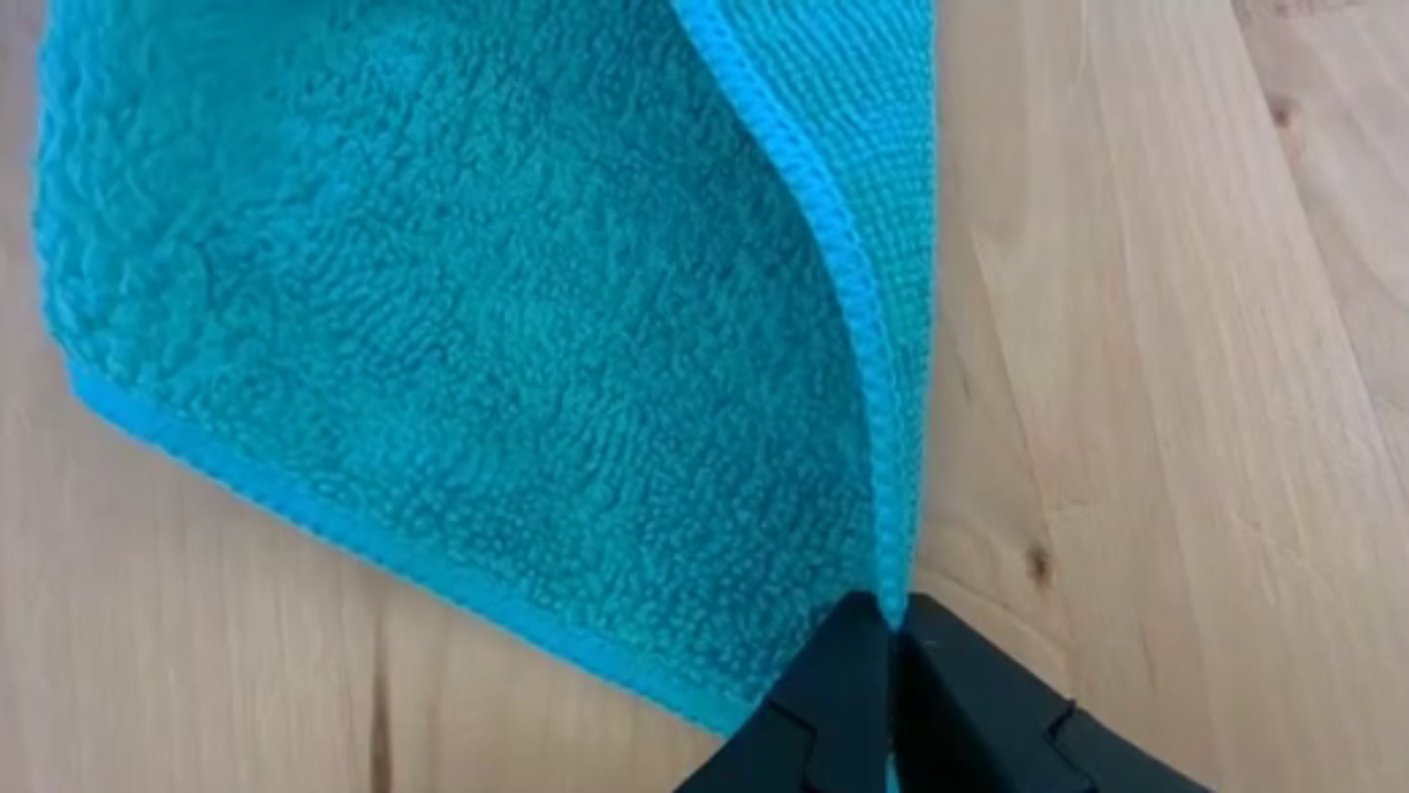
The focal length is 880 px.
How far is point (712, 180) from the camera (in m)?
0.121
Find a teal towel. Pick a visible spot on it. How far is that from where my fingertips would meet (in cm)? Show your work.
Where the fingertips would meet: at (884, 652), depth: about 11.0 cm
Teal towel: at (484, 248), depth: about 12.1 cm
Ahead = object depth - fingertip depth = 12.1 - 11.0 = 1.1 cm
Right of the fingertips: about -5.4 cm
Down from the fingertips: about -5.4 cm
Distance = sqrt(ahead^2 + right^2 + down^2) = sqrt(1.1^2 + (-5.4)^2 + (-5.4)^2) = 7.7 cm
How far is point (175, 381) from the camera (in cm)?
11.2
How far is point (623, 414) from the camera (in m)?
0.117
